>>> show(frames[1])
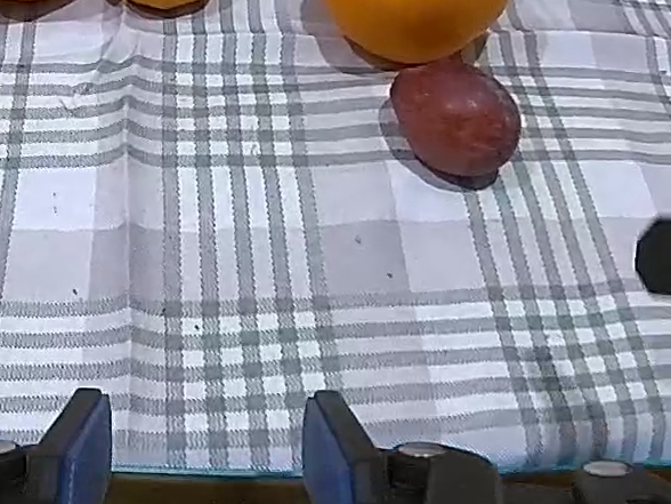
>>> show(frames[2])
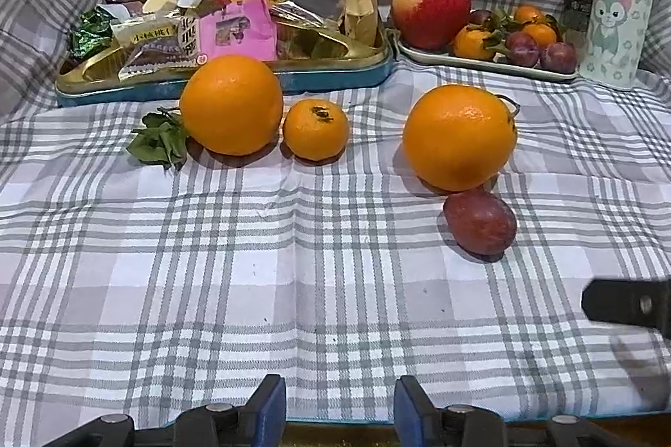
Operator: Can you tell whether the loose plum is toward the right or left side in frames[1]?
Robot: right
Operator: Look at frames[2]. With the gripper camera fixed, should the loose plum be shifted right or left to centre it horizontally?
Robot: left
